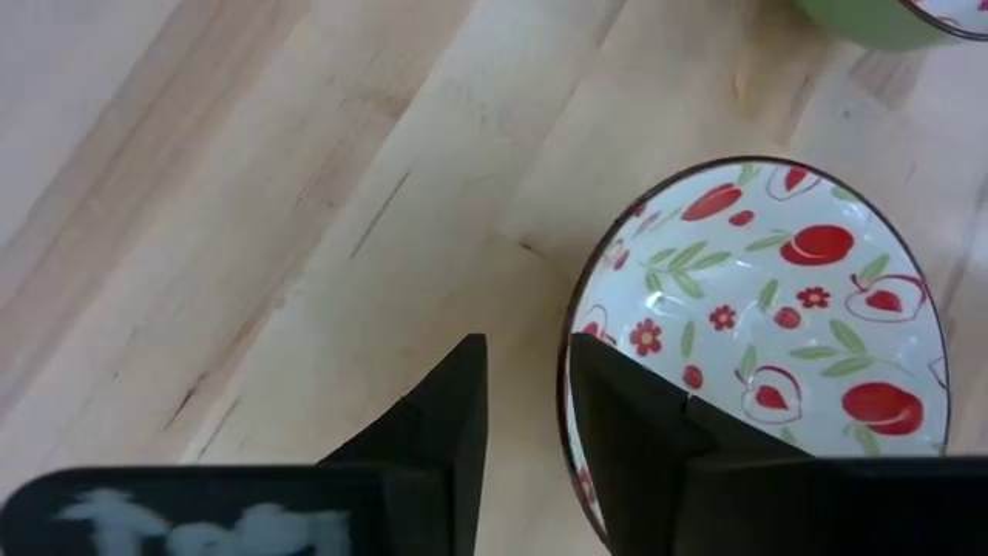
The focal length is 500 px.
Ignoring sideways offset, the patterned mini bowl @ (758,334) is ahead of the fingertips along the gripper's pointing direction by 0.064m.
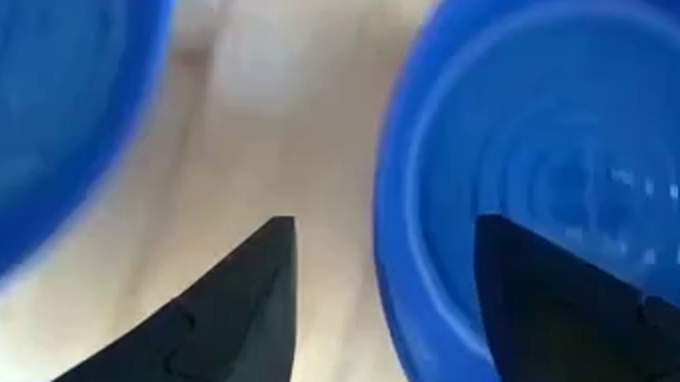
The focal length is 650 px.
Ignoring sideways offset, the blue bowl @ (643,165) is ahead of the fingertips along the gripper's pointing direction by 0.044m.
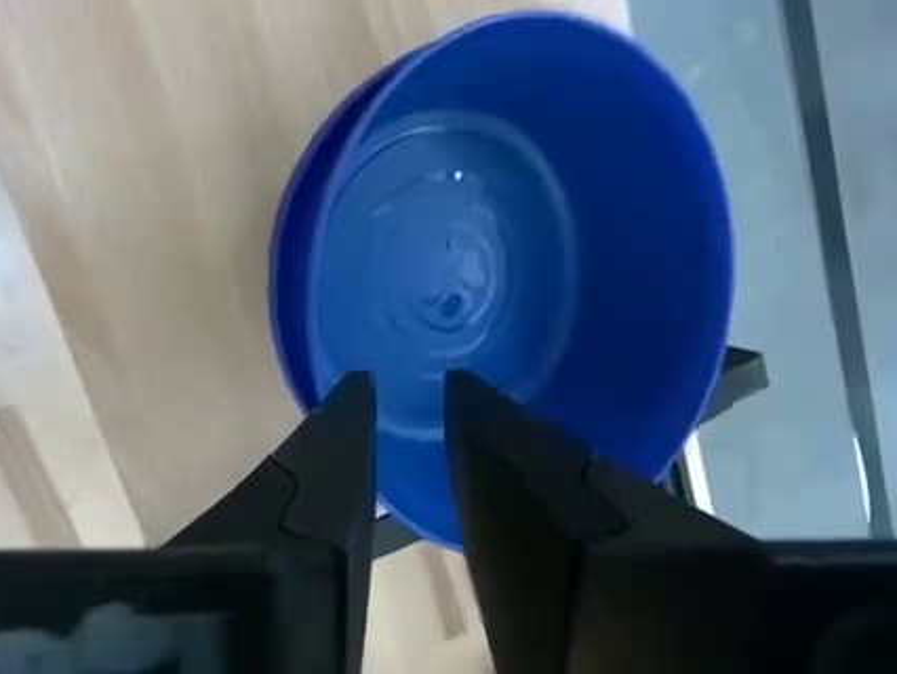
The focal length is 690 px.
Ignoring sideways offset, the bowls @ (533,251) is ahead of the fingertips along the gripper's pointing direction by 0.098m.
